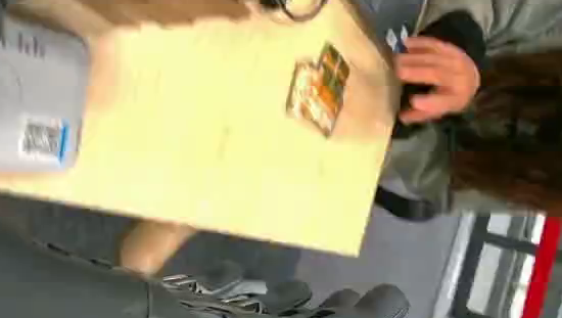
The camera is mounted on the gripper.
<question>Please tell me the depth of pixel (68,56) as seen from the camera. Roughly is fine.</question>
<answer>approximately 28 centimetres</answer>
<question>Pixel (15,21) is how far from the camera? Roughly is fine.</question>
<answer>approximately 26 centimetres</answer>
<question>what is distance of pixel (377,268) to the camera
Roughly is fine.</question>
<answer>approximately 228 centimetres</answer>
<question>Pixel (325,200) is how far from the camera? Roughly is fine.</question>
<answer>approximately 56 centimetres</answer>
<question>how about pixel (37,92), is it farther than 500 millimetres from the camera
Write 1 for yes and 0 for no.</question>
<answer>0</answer>
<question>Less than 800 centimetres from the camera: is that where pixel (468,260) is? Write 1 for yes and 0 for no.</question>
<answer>1</answer>
